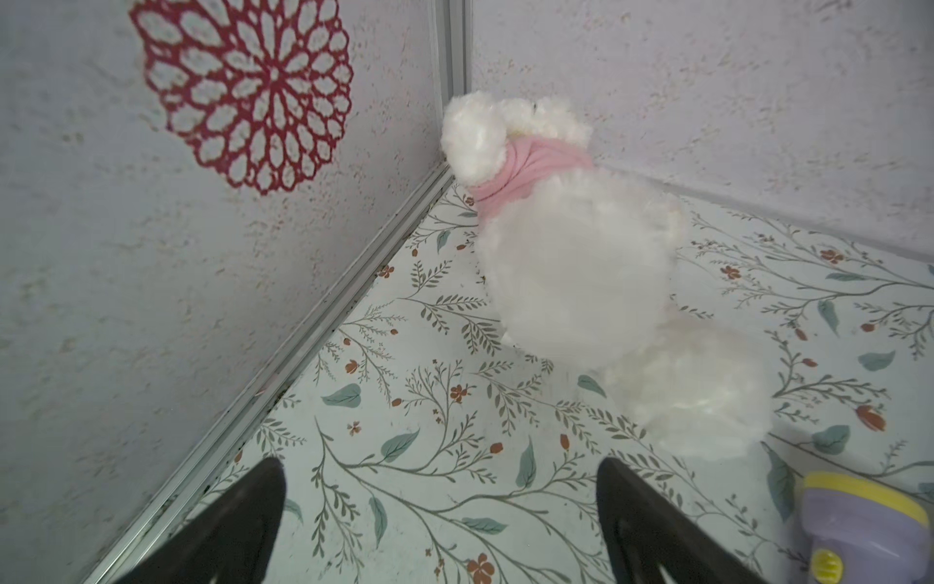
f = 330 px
**Question:** How far is it from the fingertips to the white plush toy at (x=582, y=232)?
**Answer:** approx 84 mm

